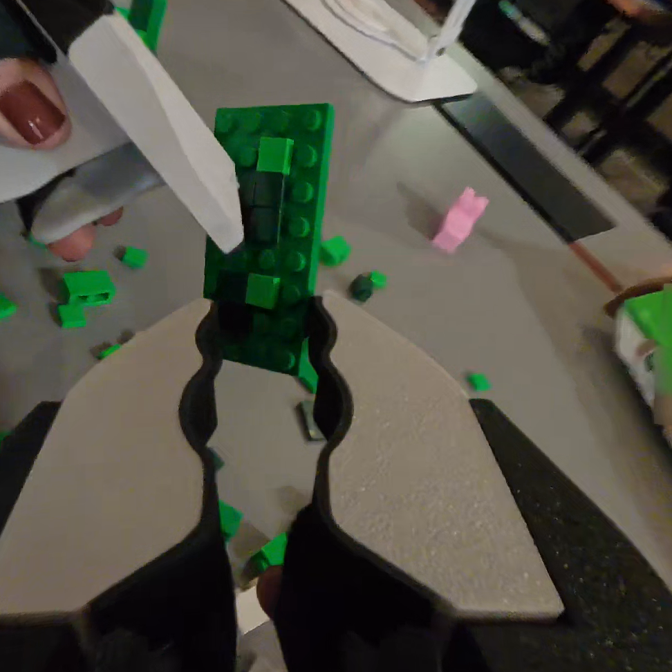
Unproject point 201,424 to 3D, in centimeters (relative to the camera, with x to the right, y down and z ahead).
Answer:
(-2.5, 1.6, 9.7)

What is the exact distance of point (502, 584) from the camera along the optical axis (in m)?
0.07

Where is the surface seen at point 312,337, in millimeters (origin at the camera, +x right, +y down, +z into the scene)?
(-7, 1, 127)

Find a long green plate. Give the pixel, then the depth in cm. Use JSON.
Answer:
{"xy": [281, 183], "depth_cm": 13.4}

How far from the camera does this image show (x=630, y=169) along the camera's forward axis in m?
3.36

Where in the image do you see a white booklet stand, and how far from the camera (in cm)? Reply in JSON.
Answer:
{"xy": [364, 25], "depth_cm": 50.0}

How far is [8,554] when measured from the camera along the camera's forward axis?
2.53 inches

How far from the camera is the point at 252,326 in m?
0.14

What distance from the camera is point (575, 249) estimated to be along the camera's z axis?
450 millimetres

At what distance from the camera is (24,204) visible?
0.526 ft

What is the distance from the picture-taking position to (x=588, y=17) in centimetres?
165.2

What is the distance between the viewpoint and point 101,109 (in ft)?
0.42
